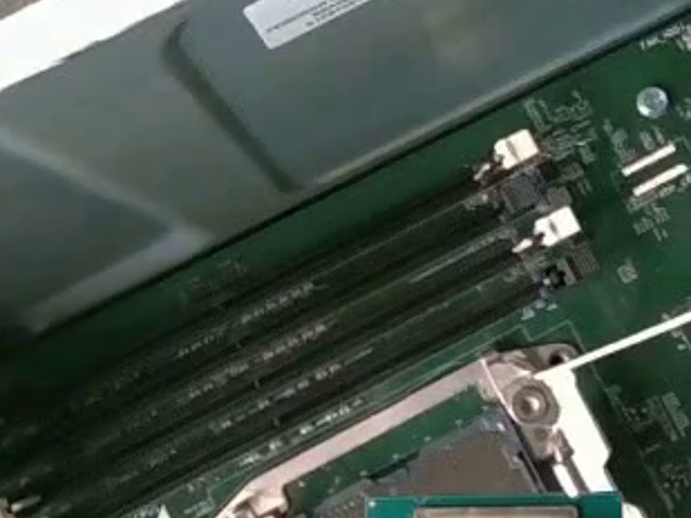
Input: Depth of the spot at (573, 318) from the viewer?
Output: approx. 21.5cm
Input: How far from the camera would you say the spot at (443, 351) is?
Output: approx. 21.4cm
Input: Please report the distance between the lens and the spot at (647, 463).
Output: approx. 21.0cm
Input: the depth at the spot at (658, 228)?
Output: approx. 21.5cm
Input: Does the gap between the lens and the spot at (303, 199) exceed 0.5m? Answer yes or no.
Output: no
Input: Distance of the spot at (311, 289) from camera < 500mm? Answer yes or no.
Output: yes
